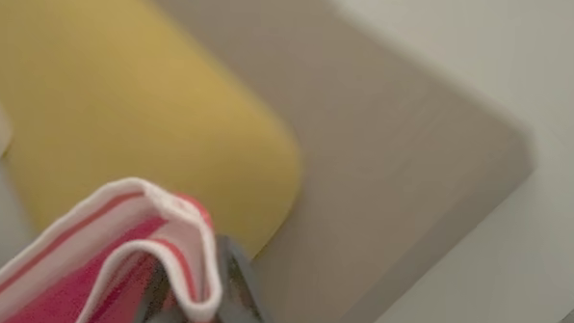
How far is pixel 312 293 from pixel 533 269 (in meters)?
0.421

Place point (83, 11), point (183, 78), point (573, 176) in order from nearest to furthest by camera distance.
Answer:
point (183, 78) → point (83, 11) → point (573, 176)

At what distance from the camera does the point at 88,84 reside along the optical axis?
28.73 inches

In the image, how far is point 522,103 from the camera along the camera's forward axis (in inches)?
39.91

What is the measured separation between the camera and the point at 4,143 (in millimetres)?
789

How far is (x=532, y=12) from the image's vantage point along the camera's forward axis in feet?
3.436

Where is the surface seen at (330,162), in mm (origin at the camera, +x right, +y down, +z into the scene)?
(73, 3, 859)

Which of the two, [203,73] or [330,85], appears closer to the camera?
[203,73]

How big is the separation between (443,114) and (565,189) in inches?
12.96

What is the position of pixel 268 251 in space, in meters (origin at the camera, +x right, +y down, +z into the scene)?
(-0.035, 0.166, 0.871)

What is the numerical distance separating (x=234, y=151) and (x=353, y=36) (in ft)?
1.247

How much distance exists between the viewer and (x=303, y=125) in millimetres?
902

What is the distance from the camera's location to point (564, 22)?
1.016 m

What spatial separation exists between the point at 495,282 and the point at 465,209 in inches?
9.41

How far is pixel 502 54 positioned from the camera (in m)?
1.052

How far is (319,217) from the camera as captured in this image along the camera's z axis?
84.4cm

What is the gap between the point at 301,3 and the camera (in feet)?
3.188

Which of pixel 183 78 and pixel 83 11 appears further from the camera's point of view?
pixel 83 11

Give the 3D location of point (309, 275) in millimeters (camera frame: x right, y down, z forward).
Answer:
(38, 198, 826)

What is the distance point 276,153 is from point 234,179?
0.096 metres

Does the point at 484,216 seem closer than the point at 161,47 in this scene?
No

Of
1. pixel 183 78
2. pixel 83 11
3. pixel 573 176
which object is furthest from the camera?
pixel 573 176

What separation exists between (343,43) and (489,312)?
1.892 ft
